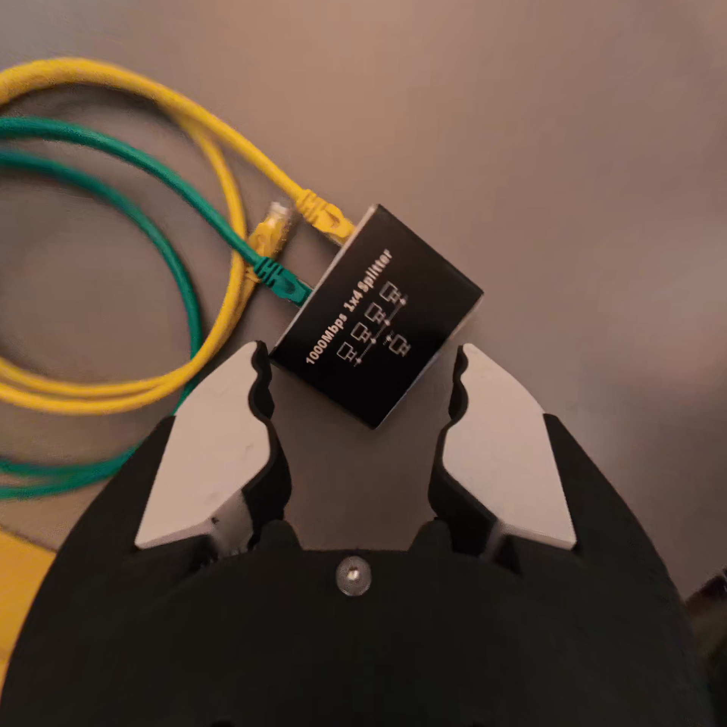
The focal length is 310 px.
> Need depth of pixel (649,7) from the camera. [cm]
13.4cm
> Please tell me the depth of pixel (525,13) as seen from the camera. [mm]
133mm
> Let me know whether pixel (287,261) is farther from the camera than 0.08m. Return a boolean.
true
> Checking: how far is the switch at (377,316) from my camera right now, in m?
0.132m
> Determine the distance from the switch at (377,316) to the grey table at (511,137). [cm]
10.9cm
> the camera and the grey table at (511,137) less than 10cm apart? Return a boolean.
false
